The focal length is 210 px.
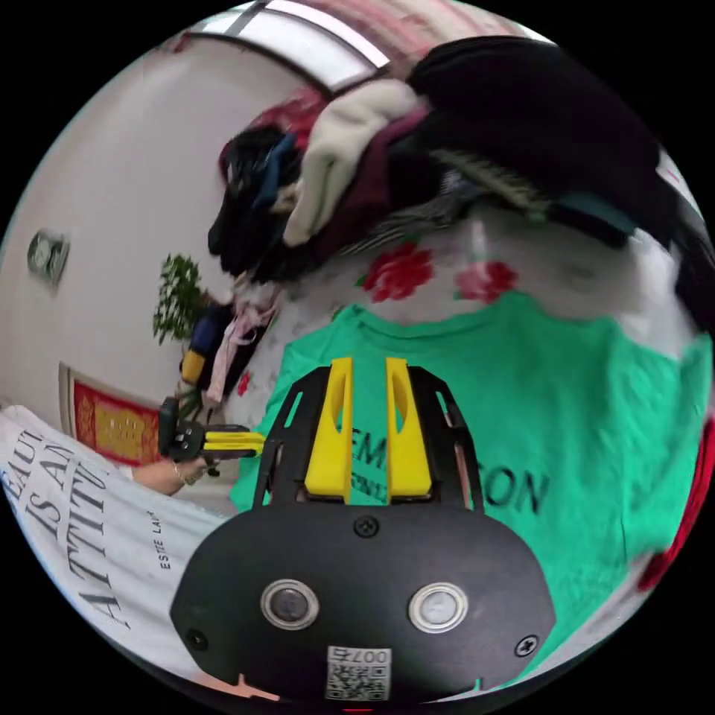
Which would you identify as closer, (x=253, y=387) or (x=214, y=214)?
(x=253, y=387)

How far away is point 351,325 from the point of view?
1.095ft

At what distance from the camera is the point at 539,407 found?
143 millimetres

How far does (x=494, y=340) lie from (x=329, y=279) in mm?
380

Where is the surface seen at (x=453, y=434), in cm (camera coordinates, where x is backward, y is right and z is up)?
(-7.2, 3.6, -2.6)

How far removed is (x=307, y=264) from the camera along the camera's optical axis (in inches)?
19.04

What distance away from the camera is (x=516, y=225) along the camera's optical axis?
0.698ft

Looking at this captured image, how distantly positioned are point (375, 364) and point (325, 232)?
0.960 feet

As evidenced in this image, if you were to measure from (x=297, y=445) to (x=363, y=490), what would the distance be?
0.651 feet

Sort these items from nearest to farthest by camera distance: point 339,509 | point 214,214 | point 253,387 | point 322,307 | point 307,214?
point 339,509 → point 307,214 → point 322,307 → point 253,387 → point 214,214

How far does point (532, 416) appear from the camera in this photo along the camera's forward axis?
0.15m

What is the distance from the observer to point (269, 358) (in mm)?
511

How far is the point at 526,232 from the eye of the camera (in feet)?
0.66

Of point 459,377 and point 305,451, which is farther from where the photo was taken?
point 459,377

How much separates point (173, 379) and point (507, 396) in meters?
1.64

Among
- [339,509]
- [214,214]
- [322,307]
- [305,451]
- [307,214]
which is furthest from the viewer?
[214,214]

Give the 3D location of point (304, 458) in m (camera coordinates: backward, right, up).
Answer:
(-0.068, -0.019, -0.032)

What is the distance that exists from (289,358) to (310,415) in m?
0.34

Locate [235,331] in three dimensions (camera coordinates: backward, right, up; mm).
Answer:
(-537, -354, 99)

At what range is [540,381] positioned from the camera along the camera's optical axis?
0.485 feet

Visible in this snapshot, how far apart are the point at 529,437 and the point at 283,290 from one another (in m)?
0.68

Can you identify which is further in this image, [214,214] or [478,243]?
[214,214]

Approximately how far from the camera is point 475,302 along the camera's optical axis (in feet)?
0.75
